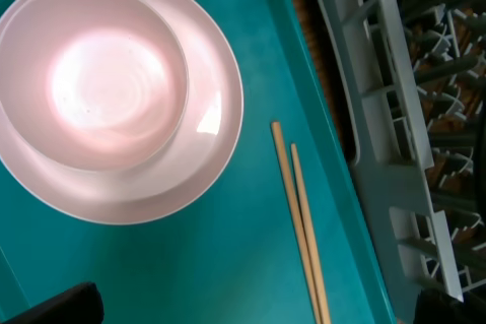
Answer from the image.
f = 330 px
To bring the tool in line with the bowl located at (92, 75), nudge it left.
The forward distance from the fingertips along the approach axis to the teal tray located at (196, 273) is 15.2 cm.
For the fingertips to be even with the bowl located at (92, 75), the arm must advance 19.1 cm.
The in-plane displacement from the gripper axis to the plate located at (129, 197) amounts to 10.5 cm left and 5.5 cm down.
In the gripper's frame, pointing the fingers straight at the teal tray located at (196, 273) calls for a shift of 5.5 cm left and 12.4 cm down.
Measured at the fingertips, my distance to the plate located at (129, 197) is 20.1 cm.
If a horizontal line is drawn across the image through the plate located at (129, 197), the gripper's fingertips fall below it.
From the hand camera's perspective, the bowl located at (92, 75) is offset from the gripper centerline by 3.6 cm up.
